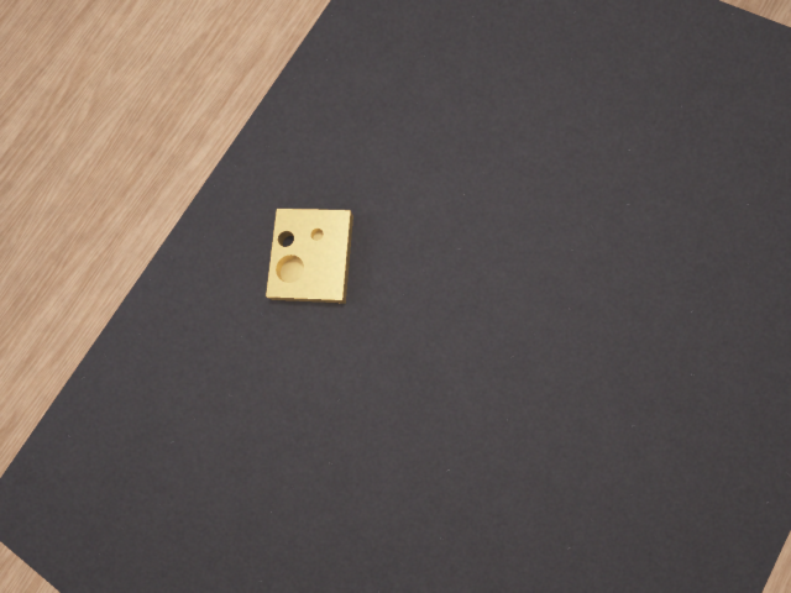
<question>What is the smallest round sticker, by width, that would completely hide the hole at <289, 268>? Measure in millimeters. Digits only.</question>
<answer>36</answer>
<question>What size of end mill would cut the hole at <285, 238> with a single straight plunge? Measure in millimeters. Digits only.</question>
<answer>22</answer>
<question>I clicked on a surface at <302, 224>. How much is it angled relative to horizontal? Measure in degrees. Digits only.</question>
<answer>0</answer>
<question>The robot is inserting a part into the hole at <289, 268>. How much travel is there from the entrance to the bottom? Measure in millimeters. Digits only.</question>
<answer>17</answer>
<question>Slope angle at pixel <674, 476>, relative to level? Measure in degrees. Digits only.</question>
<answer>0</answer>
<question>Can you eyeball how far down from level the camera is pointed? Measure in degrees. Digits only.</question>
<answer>77</answer>
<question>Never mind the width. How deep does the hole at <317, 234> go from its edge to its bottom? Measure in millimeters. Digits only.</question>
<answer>13</answer>
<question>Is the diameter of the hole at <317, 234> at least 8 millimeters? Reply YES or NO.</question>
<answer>YES</answer>
